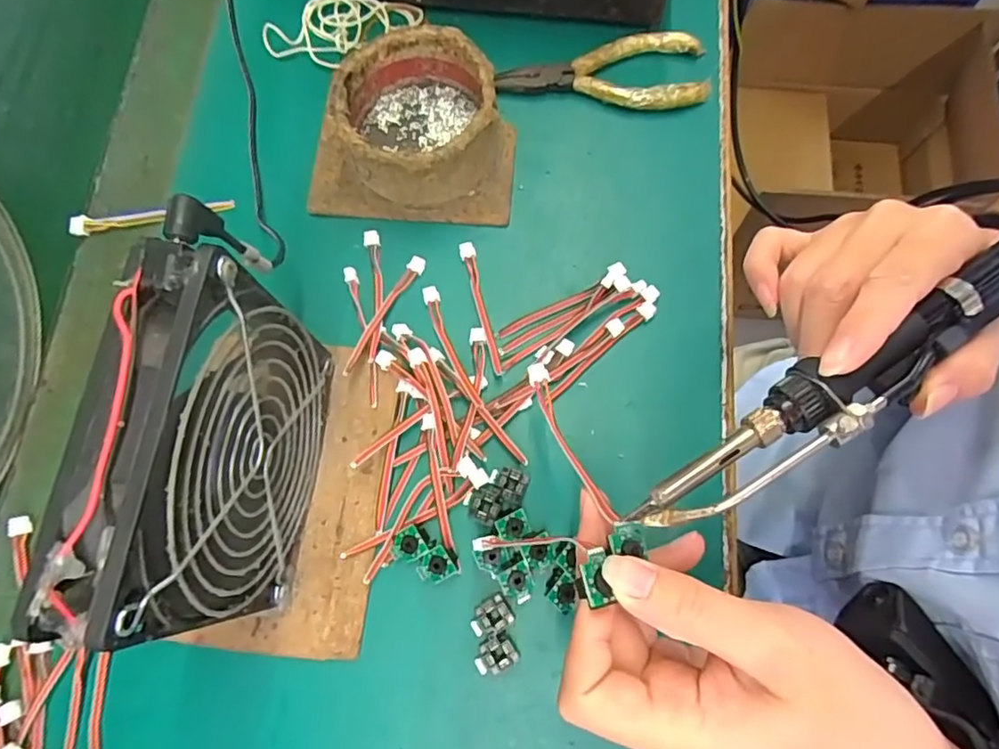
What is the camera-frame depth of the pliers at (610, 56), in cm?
33.7
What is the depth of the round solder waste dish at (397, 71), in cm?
31.1
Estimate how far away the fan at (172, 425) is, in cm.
22.3
